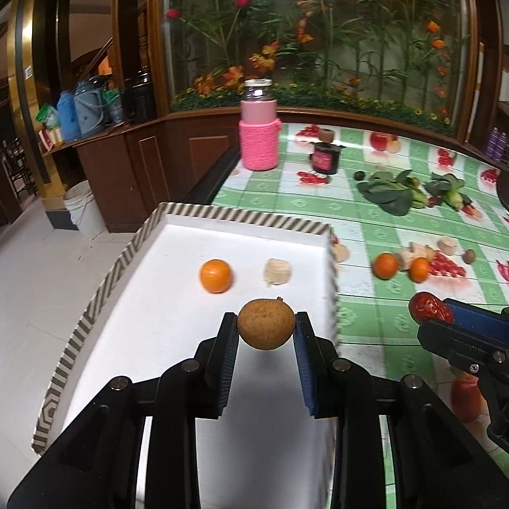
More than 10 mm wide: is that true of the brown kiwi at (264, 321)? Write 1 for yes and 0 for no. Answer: 1
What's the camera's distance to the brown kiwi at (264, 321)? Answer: The camera is 105 mm from the brown kiwi at (264, 321).
